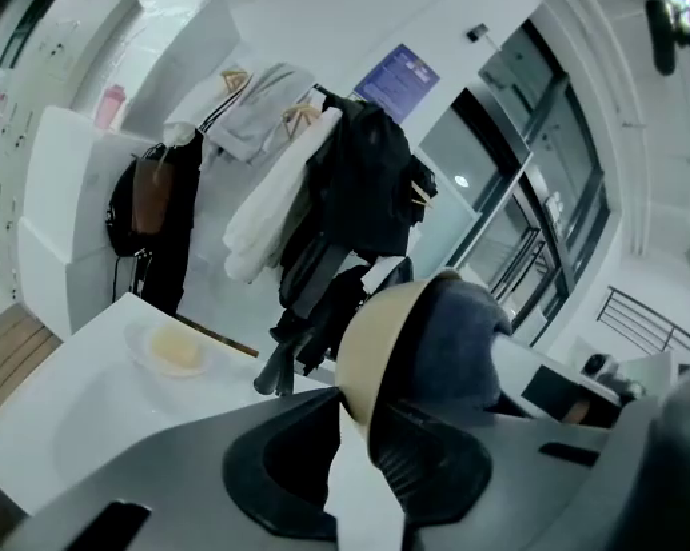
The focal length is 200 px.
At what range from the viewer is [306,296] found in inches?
30.57

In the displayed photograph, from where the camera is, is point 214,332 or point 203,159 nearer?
point 203,159

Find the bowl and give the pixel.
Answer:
[379,340]

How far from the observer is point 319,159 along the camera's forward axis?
1.983 feet

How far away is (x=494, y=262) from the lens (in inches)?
69.59

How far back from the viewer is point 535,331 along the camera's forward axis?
2337 mm

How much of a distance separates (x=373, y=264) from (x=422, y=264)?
94.7 cm

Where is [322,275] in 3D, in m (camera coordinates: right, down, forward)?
(-0.086, -0.001, 0.761)

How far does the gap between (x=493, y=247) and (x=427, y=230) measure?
812 mm

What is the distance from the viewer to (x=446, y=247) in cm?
160.4

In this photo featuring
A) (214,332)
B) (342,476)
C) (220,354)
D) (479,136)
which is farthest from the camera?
(479,136)

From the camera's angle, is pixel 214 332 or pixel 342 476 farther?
pixel 214 332

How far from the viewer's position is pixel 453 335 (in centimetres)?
8.2

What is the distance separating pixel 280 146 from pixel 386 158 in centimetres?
52.1

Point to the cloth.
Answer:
(459, 354)

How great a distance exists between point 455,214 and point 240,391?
179.1cm

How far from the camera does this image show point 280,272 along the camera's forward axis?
3.544 feet

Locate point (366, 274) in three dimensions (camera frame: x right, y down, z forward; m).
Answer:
(0.086, -0.006, 0.807)

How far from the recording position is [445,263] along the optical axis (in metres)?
1.626
